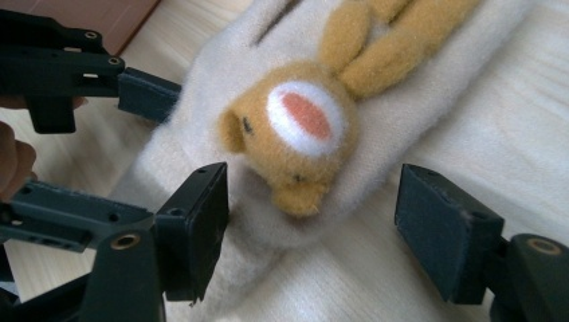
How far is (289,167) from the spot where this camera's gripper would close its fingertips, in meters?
0.024

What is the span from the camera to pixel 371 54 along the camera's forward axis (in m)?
0.101

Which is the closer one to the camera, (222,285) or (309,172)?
(309,172)

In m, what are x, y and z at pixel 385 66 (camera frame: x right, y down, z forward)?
(0.035, -0.032, 0.100)

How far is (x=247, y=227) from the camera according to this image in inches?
4.31

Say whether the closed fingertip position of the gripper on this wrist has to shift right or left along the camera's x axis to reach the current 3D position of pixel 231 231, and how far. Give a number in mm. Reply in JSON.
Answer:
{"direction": "left", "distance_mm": 28}

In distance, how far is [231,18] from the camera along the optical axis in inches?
6.99

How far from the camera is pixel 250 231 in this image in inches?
4.30

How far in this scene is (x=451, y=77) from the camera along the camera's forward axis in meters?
0.108

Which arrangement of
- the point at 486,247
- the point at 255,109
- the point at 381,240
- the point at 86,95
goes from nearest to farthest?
the point at 486,247 → the point at 255,109 → the point at 381,240 → the point at 86,95

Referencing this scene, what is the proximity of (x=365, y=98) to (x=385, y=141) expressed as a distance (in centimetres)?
1.8

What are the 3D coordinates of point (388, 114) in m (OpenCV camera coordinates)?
(0.039, -0.017, 0.109)

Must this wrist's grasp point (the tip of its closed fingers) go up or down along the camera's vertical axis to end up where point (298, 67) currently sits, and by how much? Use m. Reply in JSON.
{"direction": "up", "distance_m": 0.037}

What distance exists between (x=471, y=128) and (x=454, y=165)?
16 millimetres

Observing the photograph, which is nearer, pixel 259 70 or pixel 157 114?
pixel 259 70

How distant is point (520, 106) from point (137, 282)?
0.131m

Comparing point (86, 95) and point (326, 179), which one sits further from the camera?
point (86, 95)

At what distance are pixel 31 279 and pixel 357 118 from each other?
0.753 feet

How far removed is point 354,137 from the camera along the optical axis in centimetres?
10.1

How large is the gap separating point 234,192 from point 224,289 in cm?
4.6

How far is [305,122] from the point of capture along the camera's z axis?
0.087m

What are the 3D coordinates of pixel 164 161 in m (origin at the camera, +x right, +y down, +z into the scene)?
(-0.053, 0.000, 0.128)

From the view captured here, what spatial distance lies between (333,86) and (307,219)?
5.0 cm

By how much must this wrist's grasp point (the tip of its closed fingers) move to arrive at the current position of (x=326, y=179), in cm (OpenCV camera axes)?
(0.6, 0.0, -1.4)

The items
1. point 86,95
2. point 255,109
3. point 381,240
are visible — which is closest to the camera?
point 255,109

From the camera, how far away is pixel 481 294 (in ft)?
0.223

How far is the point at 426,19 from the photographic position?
4.06 inches
